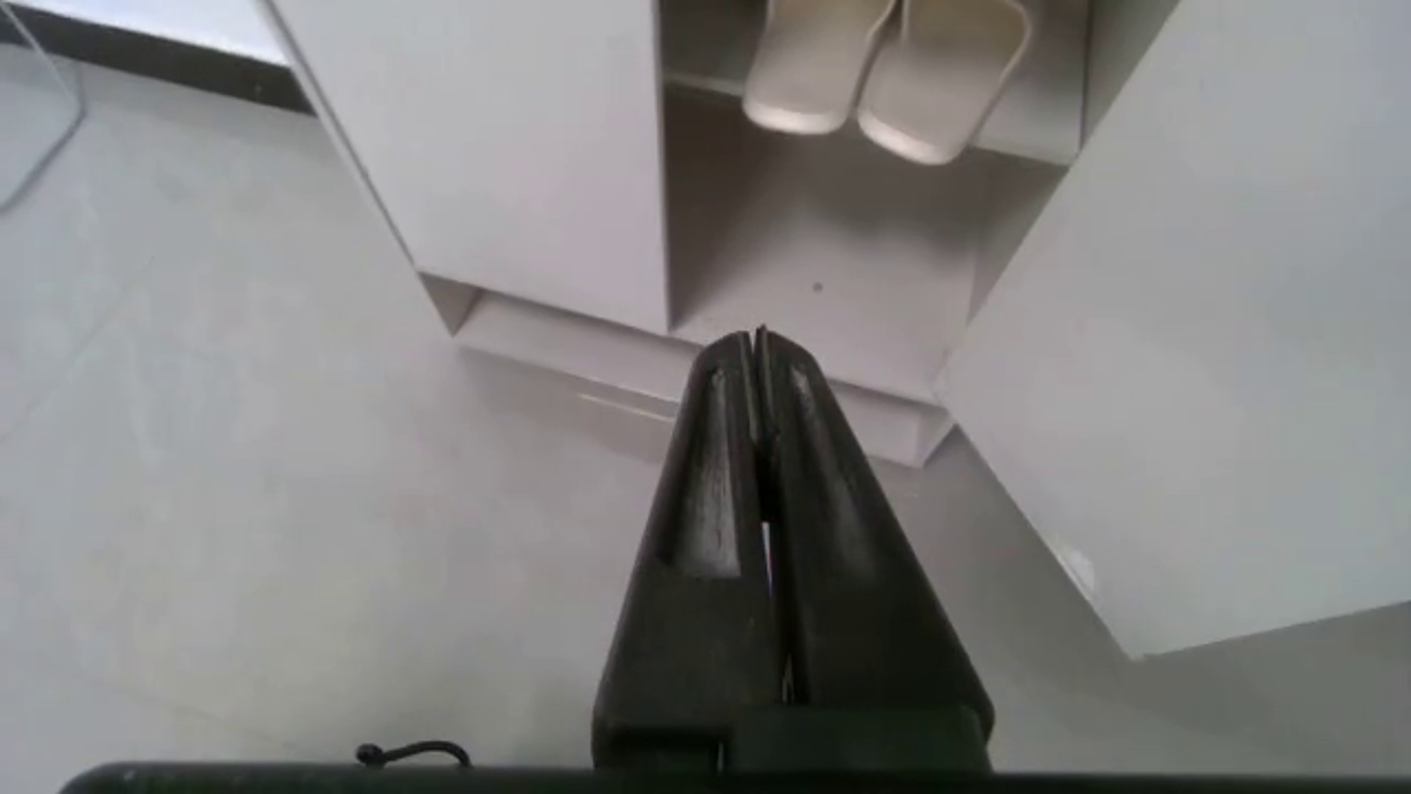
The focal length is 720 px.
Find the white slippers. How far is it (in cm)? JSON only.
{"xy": [894, 67], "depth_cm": 52.5}
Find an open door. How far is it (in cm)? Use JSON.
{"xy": [1235, 331], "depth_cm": 39.4}
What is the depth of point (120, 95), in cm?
108.6
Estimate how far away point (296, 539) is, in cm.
80.3
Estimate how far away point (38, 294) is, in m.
0.937
